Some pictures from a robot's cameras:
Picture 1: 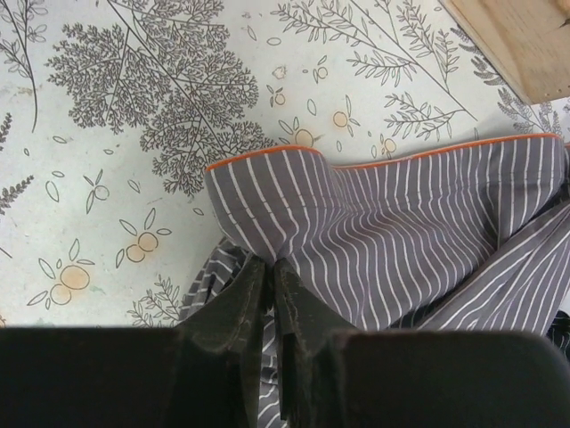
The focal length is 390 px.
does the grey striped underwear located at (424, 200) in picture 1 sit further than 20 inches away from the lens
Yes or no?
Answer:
no
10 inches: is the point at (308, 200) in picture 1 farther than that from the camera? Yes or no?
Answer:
no
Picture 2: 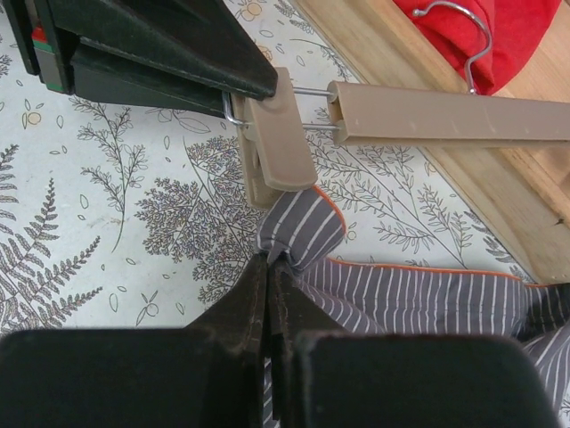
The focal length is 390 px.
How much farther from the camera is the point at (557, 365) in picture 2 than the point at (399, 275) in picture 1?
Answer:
1.9 inches
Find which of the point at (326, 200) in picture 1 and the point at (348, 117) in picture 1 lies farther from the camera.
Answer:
the point at (348, 117) in picture 1
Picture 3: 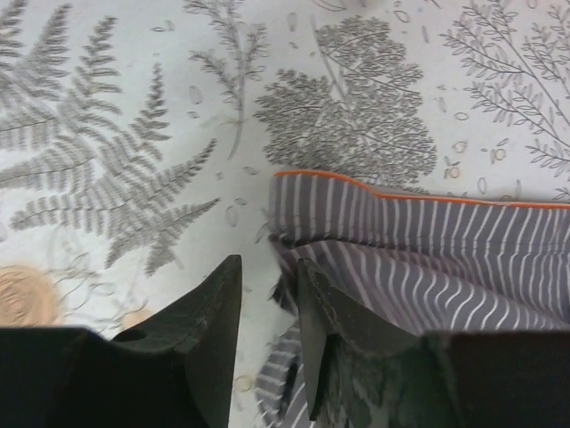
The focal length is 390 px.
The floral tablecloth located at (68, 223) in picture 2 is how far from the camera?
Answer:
8.3 inches
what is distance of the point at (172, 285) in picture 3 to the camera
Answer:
7.3 inches
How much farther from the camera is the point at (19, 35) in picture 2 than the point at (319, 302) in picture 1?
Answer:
1.6 inches
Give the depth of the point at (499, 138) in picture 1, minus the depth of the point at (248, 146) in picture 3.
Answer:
1.8 inches
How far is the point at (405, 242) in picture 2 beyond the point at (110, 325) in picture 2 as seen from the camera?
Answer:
2.2 inches
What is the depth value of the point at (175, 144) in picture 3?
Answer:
7.2 inches
